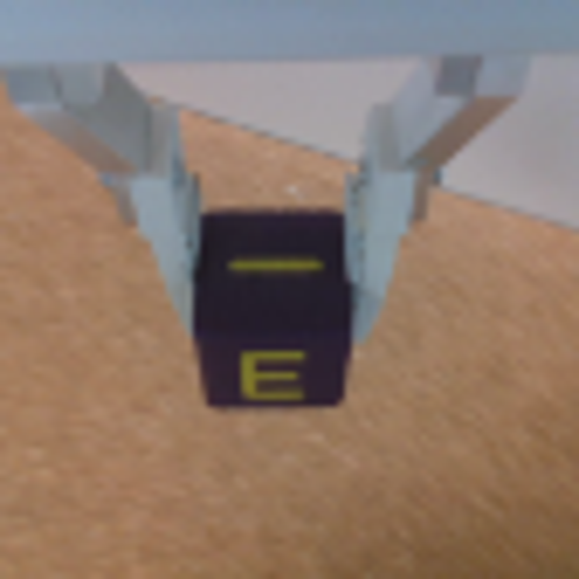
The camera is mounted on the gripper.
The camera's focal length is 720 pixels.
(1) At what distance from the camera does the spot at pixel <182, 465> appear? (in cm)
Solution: 37 centimetres
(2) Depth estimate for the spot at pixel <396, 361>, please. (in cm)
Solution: 41 centimetres
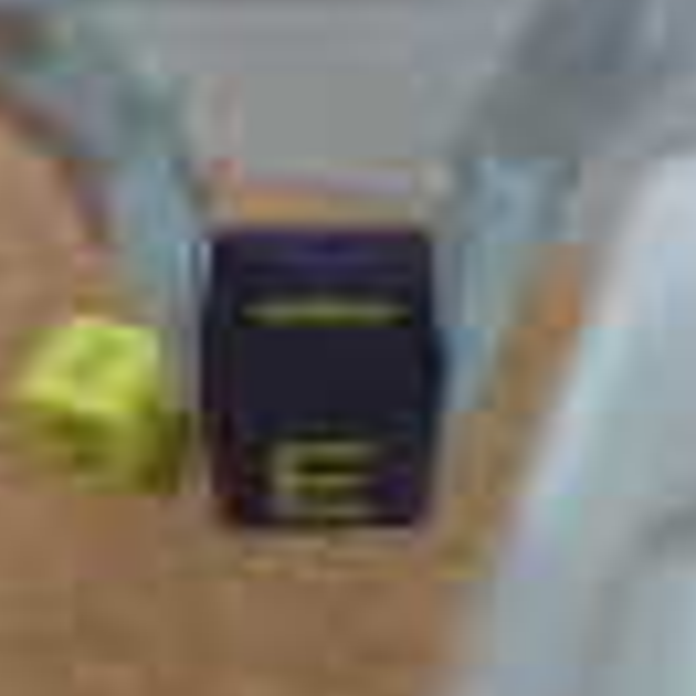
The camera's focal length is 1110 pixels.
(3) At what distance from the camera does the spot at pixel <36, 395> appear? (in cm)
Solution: 33 centimetres
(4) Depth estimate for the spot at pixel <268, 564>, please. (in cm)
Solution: 33 centimetres
